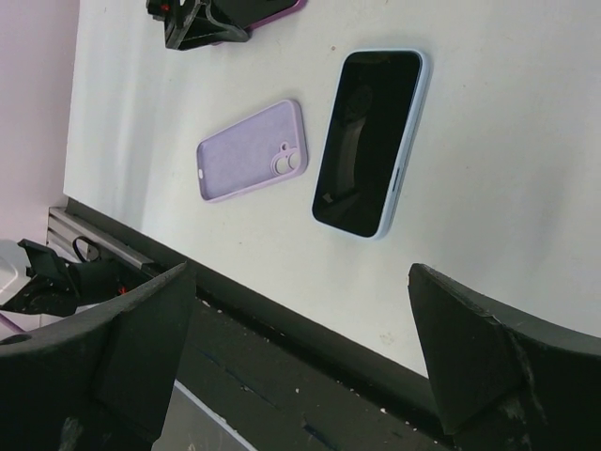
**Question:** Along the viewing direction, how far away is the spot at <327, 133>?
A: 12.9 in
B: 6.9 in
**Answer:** A

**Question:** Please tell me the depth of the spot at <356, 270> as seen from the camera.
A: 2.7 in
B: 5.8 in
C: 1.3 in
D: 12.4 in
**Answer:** D

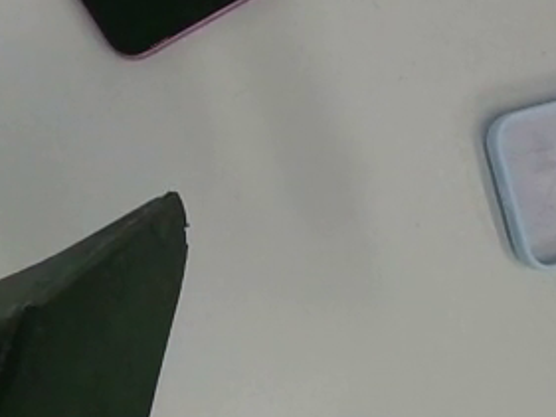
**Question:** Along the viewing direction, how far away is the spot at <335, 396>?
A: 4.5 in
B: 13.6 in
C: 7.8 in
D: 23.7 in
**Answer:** B

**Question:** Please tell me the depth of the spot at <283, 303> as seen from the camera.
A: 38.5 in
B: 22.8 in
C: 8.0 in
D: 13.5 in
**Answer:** D

